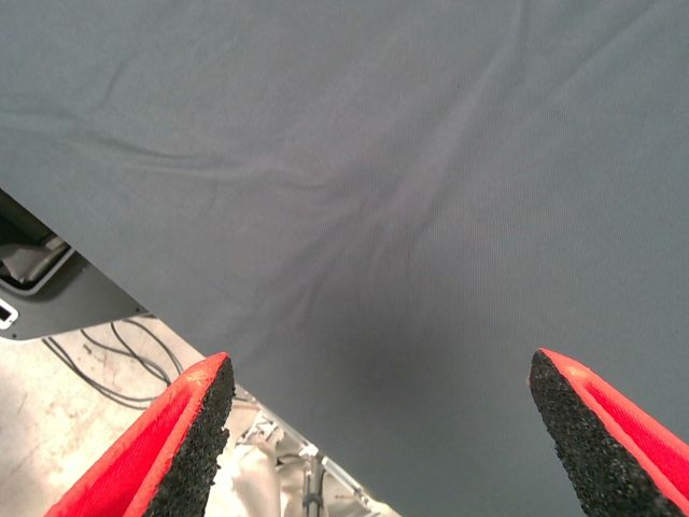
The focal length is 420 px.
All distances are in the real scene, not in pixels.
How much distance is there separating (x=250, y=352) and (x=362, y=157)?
0.146 m

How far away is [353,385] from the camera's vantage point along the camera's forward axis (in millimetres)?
290

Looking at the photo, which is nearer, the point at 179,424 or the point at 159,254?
the point at 179,424

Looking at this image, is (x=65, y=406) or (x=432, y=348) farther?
(x=65, y=406)

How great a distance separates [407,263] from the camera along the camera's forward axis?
0.864ft

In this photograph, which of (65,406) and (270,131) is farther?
(65,406)

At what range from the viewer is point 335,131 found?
9.20 inches

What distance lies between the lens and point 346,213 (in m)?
0.250

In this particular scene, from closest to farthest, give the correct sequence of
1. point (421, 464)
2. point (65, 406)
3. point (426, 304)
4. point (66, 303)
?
point (426, 304) → point (421, 464) → point (66, 303) → point (65, 406)

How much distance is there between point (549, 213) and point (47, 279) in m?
0.920

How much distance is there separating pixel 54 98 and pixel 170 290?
0.399 feet

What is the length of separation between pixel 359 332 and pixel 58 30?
23.6 centimetres

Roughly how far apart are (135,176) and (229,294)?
3.48 inches

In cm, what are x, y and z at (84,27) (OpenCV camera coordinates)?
(-13.4, -12.1, 20.9)

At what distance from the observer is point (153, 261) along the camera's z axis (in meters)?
0.254

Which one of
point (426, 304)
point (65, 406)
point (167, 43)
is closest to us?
point (167, 43)

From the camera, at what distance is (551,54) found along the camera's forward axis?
0.226m

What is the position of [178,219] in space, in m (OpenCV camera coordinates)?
(-0.100, -0.027, 0.246)

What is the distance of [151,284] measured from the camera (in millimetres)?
259

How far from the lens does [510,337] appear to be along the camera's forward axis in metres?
0.285

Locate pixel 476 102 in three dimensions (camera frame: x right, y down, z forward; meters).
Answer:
(0.073, -0.092, 0.232)

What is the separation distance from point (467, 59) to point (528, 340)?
186 millimetres

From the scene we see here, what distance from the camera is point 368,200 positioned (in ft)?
0.815
